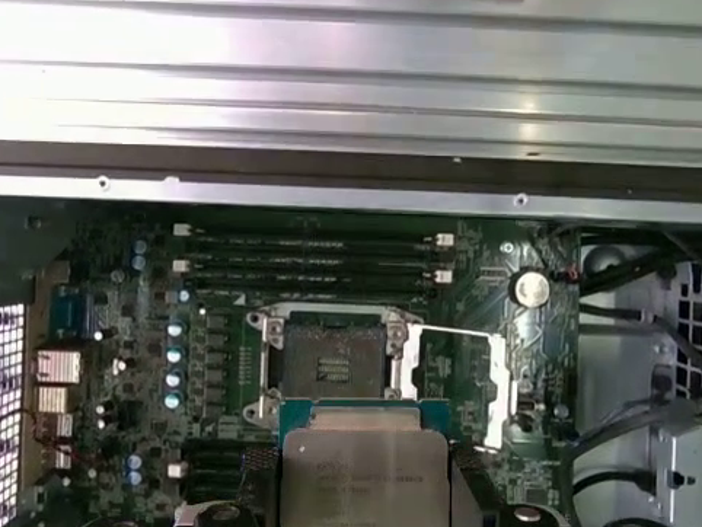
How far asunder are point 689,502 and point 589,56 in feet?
0.849

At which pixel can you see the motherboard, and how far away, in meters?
[130,370], 0.334 meters

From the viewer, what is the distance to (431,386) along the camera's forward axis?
0.342 meters

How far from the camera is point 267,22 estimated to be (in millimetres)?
357

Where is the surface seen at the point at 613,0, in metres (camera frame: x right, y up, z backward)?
(0.167, 0.167, -0.365)

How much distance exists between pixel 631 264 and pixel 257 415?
0.241 meters

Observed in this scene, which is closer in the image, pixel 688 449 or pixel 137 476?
pixel 688 449

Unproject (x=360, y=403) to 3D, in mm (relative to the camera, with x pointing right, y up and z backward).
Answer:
(3, -41, -170)

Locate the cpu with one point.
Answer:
(364, 497)

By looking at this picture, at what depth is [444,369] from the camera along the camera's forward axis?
0.342 m

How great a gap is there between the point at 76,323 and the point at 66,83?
15.1cm

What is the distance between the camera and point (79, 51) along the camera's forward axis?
0.351 metres

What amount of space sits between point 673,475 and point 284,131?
273 mm

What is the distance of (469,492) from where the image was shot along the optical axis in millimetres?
131

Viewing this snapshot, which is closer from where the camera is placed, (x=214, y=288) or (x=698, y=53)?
(x=214, y=288)

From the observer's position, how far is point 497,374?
0.298 meters

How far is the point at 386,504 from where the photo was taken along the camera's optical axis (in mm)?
150

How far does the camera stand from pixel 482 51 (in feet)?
1.190
